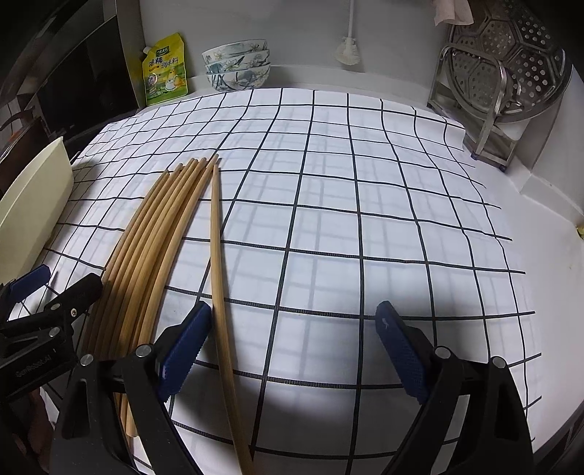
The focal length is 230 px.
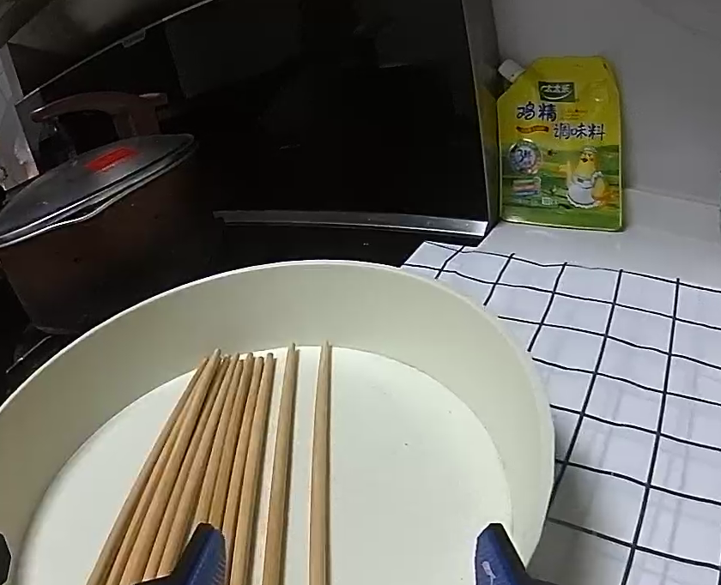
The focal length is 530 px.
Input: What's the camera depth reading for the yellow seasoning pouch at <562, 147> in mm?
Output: 485
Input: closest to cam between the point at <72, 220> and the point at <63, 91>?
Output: point at <72, 220>
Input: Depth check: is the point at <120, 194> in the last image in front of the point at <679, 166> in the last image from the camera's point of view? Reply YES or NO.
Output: YES.
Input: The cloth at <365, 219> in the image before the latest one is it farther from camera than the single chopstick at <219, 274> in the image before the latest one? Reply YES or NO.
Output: YES.
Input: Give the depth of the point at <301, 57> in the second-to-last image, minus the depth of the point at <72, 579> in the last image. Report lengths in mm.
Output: 128
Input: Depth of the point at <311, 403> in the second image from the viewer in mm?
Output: 290
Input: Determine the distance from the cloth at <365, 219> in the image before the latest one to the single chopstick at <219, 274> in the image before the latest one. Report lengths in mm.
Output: 105
